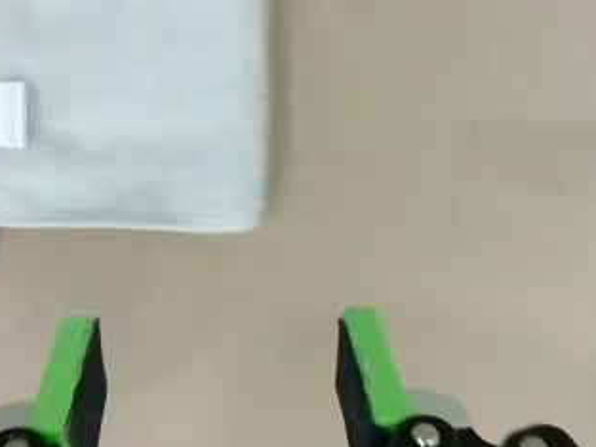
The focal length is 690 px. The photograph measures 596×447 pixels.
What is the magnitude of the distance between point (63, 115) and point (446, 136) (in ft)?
0.60

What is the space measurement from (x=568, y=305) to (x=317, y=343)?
5.36 inches

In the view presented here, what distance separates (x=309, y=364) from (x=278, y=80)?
0.14 m

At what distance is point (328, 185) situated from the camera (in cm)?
32.8

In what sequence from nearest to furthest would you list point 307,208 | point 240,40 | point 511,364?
point 240,40
point 307,208
point 511,364

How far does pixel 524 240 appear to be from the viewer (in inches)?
13.42

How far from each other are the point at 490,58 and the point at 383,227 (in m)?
0.10

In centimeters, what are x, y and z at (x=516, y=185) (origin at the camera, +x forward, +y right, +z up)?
(33.3, 10.9, 1.7)

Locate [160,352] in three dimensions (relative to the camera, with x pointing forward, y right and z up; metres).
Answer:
(0.350, -0.070, -0.068)

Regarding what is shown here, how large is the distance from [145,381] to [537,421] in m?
0.22

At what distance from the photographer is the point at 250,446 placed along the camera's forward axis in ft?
1.21

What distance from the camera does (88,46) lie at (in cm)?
30.4

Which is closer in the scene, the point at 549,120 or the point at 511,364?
the point at 549,120

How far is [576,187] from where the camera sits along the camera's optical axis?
1.097 ft

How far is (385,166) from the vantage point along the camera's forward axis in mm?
327

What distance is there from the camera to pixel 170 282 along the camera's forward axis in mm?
339

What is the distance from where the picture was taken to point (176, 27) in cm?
30.3

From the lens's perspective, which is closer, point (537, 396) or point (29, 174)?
point (29, 174)

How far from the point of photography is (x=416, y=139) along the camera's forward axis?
0.32 metres

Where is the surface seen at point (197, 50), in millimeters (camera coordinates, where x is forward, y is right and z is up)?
(307, -46, 79)

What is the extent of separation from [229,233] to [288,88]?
7.5 cm

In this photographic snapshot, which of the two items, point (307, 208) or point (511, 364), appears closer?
point (307, 208)

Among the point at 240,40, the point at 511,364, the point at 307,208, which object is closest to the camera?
the point at 240,40
